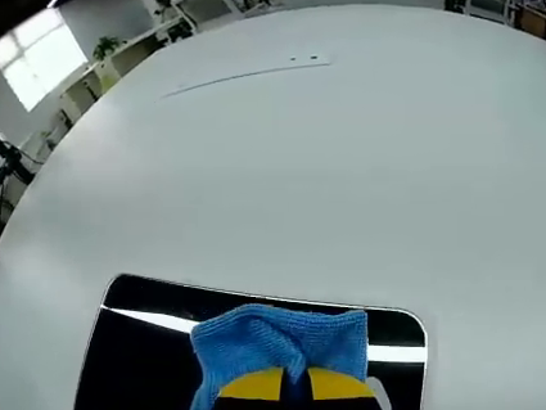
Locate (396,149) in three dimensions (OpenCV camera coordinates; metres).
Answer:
(0.101, -0.049, 0.207)

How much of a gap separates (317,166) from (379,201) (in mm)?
59

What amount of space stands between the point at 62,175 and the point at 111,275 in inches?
14.18

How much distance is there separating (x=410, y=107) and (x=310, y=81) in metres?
0.133

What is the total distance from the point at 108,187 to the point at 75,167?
0.192 meters

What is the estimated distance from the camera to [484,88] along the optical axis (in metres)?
0.252

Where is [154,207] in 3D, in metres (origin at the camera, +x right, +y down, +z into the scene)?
(-0.111, -0.001, 0.239)

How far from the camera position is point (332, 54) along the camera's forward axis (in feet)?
1.232

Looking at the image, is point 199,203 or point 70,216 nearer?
point 199,203

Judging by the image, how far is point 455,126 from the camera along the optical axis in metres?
0.212

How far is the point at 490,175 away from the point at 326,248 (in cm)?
15.3

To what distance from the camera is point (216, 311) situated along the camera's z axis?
15.0 cm

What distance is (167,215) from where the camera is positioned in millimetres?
226

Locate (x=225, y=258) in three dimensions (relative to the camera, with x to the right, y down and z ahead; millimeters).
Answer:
(-33, 36, 180)

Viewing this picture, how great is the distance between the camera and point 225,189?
0.225 meters

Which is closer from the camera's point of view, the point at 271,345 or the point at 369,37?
the point at 271,345

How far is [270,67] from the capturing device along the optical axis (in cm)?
38.6

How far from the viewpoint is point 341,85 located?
29.8 cm

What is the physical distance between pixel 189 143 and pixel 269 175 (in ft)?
0.415

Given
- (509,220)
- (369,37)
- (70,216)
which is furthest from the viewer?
(369,37)

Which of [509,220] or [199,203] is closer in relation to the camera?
[509,220]

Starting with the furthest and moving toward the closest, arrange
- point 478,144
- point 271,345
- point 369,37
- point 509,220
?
1. point 369,37
2. point 478,144
3. point 509,220
4. point 271,345

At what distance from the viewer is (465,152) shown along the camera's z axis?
0.188m
